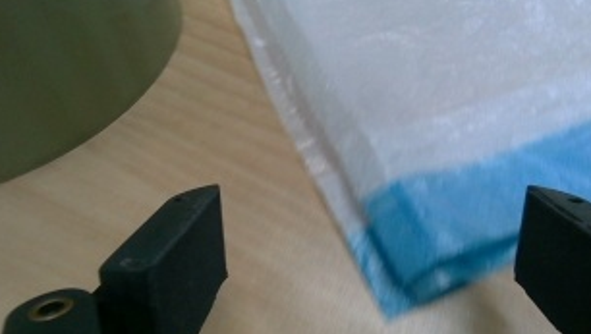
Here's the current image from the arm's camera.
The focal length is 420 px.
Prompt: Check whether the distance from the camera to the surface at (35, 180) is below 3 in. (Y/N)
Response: N

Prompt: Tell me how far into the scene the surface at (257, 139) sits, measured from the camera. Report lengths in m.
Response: Roughly 0.148 m.

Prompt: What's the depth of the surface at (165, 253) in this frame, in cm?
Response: Estimated at 7.0 cm.

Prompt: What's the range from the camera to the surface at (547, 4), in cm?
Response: The surface at (547, 4) sits about 17.9 cm away.

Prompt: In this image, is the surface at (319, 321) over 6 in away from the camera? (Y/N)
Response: N

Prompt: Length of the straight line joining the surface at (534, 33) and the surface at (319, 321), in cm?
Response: Just about 14.5 cm.

